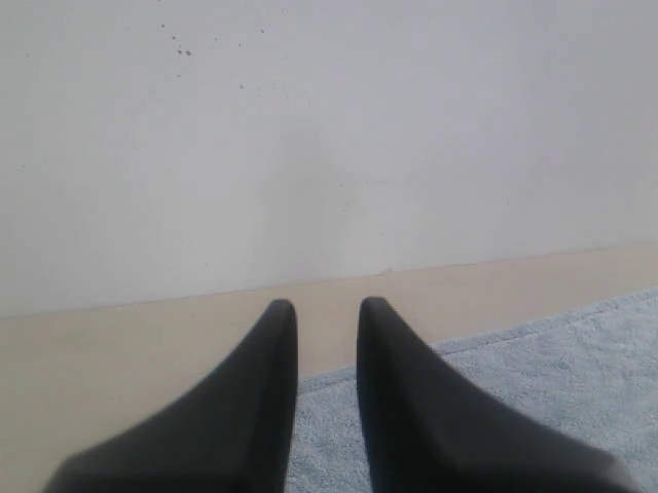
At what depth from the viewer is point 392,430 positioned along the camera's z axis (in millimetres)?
82

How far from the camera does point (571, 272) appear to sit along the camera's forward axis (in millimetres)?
827

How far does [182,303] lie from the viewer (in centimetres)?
69.5

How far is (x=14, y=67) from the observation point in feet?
1.845

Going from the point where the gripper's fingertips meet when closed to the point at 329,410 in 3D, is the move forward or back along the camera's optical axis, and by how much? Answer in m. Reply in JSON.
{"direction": "forward", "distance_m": 0.365}

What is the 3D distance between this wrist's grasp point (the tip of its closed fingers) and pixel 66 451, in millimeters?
413

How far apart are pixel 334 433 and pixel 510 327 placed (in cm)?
30.2

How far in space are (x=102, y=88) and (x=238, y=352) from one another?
594 mm

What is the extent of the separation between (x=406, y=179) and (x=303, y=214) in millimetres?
167

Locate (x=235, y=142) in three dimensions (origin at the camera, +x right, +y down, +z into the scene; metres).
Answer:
(-0.120, -0.107, 0.666)

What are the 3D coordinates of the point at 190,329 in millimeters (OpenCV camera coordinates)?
(-168, 131, 627)

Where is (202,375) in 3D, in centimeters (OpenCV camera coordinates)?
(-13.1, 16.0, 53.5)

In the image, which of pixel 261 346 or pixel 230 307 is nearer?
pixel 261 346

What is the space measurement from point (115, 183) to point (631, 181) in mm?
850

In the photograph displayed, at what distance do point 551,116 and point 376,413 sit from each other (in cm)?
81.0

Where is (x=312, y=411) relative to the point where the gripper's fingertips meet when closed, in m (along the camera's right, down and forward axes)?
(-0.016, 0.146, 0.363)

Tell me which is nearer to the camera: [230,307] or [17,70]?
[17,70]

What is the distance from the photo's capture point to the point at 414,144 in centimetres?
74.9

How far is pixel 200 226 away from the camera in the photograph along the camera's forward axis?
687mm

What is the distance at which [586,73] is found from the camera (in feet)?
2.599

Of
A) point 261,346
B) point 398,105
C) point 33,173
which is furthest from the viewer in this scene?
point 398,105

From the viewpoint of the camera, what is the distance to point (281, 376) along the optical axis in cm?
8.7

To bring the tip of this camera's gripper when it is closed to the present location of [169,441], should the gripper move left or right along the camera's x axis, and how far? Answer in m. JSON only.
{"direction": "left", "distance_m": 0.020}

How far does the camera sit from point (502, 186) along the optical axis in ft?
2.703

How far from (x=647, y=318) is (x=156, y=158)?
2.203ft

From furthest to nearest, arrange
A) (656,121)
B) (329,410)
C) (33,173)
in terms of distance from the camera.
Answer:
1. (656,121)
2. (33,173)
3. (329,410)
